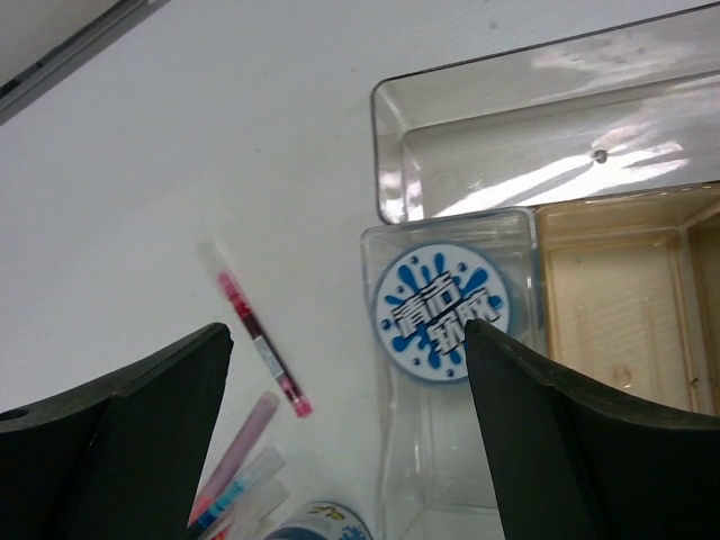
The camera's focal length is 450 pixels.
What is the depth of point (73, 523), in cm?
7.0
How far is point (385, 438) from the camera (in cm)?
26.8
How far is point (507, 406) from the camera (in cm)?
10.5
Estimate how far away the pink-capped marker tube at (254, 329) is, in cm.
32.5
